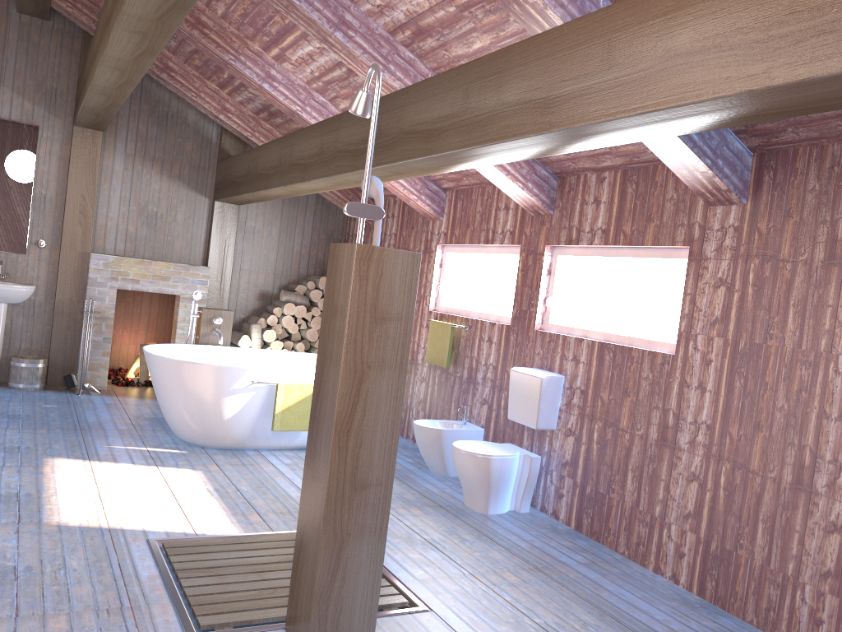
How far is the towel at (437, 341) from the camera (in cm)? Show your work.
Edges: (442, 321), (436, 365)
Real size ≈ 36.3 cm
Apparent size = √((442 - 436)² + (365 - 321)²) = 44 px
Focal length ≈ 730 px
Distance = focal length × real size / apparent size = 730 × 36.3 / 44 = 602.2 cm
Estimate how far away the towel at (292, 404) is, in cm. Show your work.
Edges: (292, 383), (292, 431)
Real size ≈ 35.0 cm
Apparent size = 431 - 383 = 48 px
Distance = focal length × real size / apparent size = 730 × 35.0 / 48 = 532.3 cm
